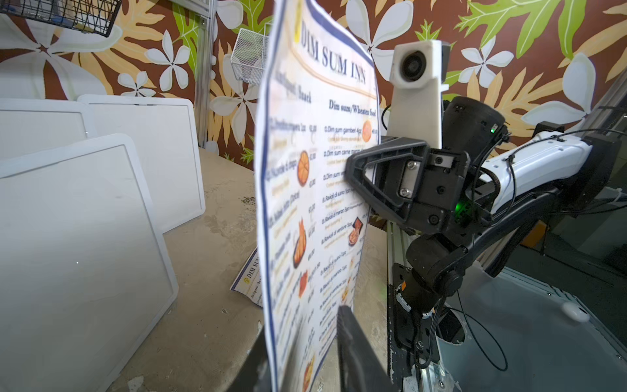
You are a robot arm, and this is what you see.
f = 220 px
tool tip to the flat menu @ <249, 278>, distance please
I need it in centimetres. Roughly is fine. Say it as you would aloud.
thirty-two centimetres

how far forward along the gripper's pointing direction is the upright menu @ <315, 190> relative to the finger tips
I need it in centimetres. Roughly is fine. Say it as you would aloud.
three centimetres

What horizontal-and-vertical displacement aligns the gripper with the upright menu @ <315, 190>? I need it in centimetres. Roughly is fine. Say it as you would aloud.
right zero centimetres / up four centimetres

